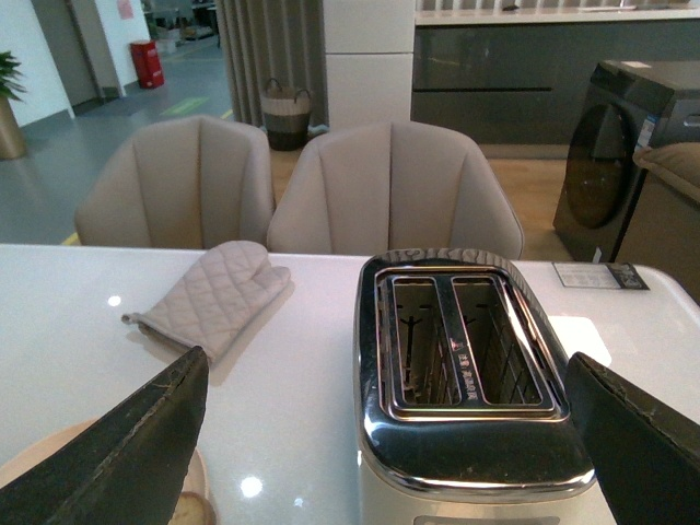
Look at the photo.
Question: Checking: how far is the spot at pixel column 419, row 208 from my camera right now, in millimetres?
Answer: That's 921 mm.

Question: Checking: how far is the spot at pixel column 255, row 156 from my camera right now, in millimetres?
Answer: That's 918 mm.

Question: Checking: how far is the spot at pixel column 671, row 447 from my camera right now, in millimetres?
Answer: That's 71 mm.

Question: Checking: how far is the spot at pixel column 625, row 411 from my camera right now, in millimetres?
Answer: That's 79 mm.

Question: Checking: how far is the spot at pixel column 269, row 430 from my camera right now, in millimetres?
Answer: That's 491 mm.

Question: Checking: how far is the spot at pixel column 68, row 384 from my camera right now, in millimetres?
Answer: That's 551 mm.

